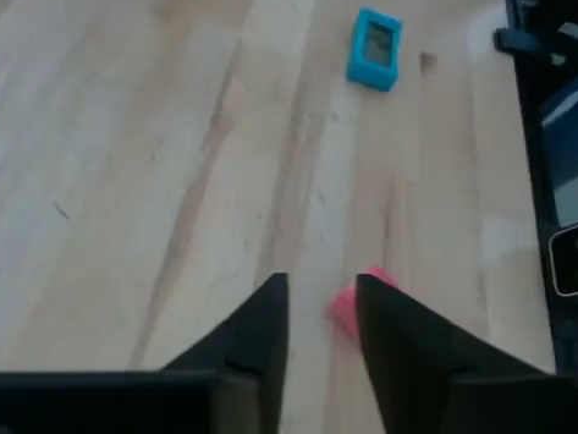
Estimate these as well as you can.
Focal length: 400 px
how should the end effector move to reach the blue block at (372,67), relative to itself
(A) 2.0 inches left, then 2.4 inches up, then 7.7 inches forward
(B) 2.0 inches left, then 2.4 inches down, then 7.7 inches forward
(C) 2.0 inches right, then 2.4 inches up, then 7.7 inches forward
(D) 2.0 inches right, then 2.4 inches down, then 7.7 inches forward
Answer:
(C)
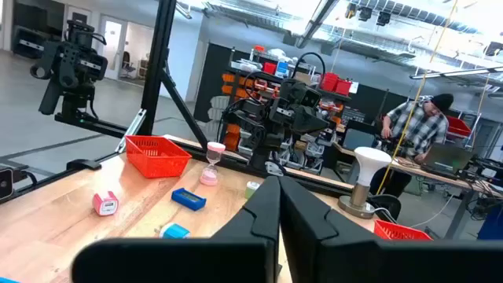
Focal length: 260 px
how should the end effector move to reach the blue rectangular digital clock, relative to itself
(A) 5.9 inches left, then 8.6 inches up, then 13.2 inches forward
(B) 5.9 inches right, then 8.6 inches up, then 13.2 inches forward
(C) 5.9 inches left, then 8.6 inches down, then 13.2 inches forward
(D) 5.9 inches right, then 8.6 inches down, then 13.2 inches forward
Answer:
(C)
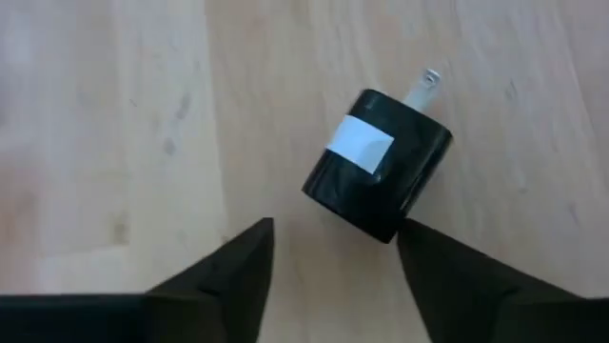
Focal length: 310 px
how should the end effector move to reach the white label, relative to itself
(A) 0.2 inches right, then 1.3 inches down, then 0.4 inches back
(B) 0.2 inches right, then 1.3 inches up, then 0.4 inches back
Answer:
(B)
